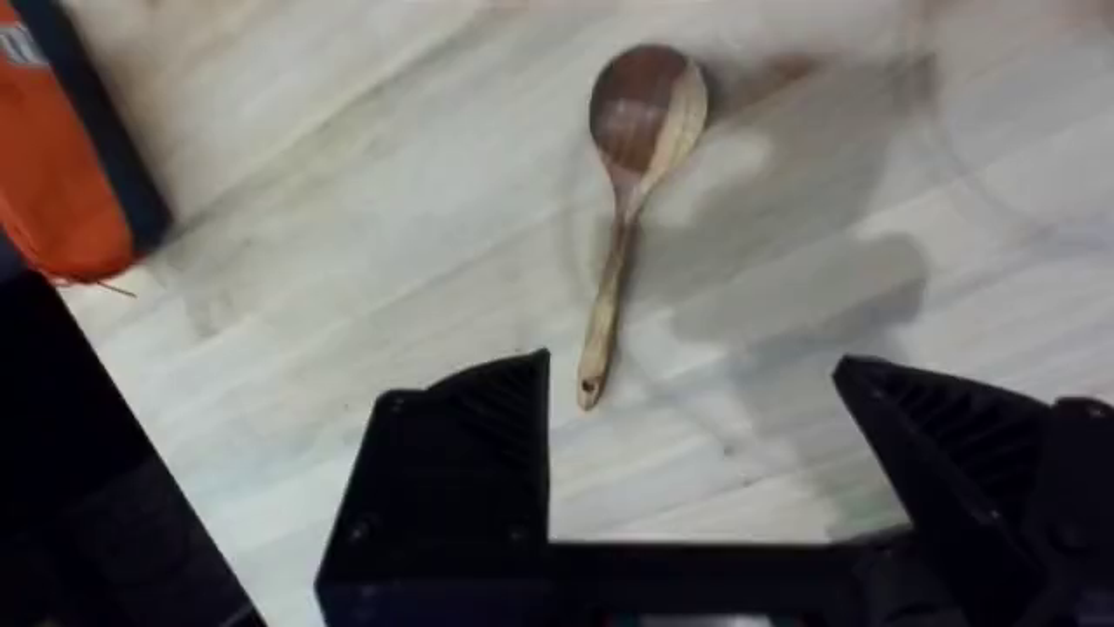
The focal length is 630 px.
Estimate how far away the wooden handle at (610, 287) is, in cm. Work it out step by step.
Physical size ≈ 13.3 cm
Edge pixels: (585, 410), (625, 221)
Size in the image = √((625 - 585)² + (410 - 221)²) = 193 px
Depth = focal length · physical size / size in the image = 630 · 13.3 / 193 = 43.4 cm
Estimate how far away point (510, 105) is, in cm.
41.8
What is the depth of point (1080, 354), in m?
0.360
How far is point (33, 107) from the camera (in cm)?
46.6
